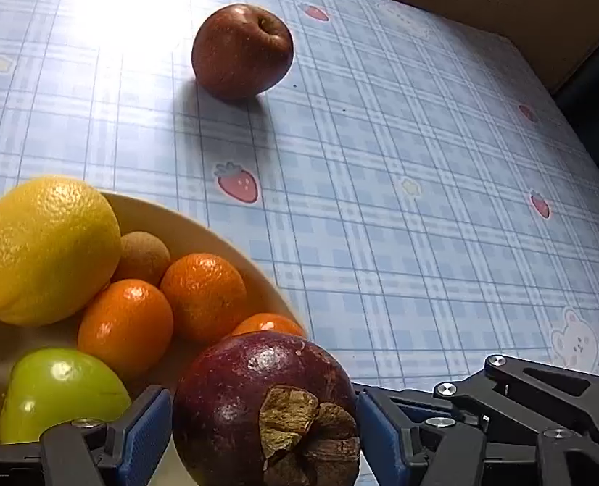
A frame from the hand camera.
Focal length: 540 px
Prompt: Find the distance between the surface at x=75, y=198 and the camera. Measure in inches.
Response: about 7.4 inches

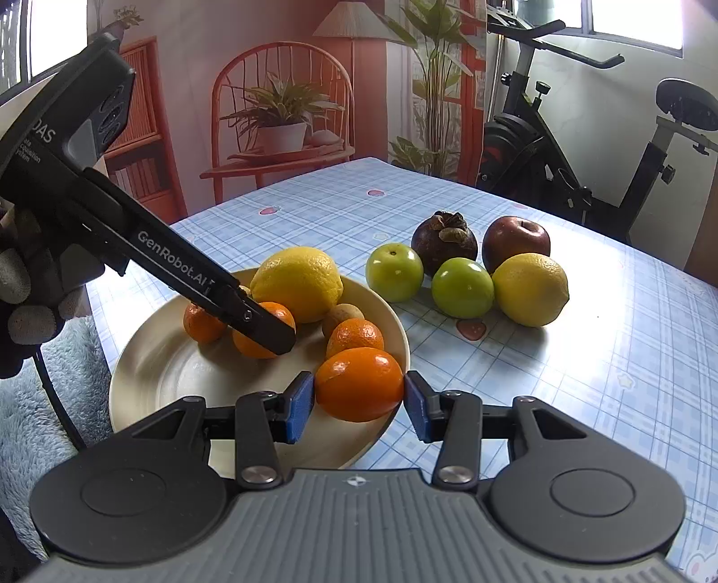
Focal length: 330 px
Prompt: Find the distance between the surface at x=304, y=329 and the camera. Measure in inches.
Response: about 9.5 inches

